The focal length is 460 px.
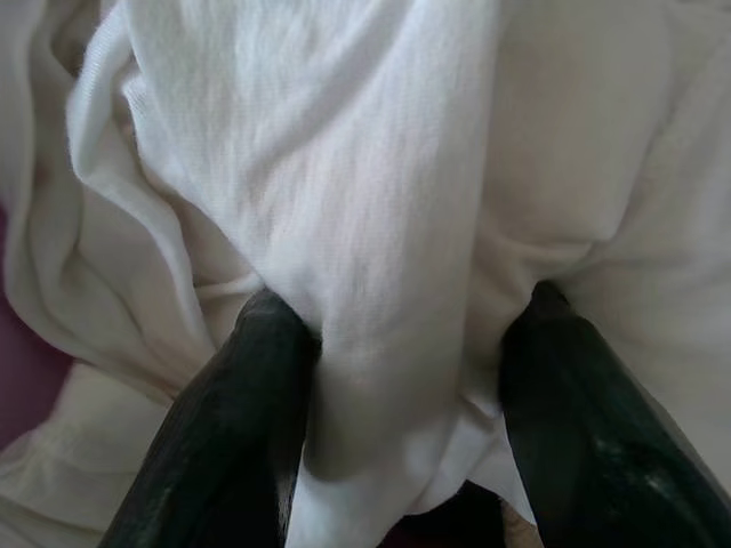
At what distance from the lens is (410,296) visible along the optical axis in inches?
2.49

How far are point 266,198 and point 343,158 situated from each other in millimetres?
13

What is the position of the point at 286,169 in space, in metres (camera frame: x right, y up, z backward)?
(-0.011, 0.014, -0.066)

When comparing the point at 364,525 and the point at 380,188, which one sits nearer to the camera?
the point at 380,188

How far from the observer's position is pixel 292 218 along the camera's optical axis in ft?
0.21

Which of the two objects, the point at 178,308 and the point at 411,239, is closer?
the point at 411,239

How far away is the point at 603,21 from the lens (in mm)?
76

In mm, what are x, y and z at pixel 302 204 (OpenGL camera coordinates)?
(-8, 8, -64)

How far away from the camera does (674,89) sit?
3.09 inches

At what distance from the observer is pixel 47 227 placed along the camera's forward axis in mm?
96

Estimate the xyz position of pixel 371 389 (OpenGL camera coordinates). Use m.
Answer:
(0.002, -0.020, -0.073)

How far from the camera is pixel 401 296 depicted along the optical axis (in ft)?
0.21

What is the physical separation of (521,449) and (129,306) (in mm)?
91

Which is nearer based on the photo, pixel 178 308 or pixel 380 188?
pixel 380 188

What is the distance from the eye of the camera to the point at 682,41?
0.08 m

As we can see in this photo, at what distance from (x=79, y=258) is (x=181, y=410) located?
5.8 cm

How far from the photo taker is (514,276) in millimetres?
73

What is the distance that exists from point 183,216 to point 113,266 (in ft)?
0.10

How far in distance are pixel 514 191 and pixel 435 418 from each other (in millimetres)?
40

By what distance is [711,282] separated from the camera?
8.8cm

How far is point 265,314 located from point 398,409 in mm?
28
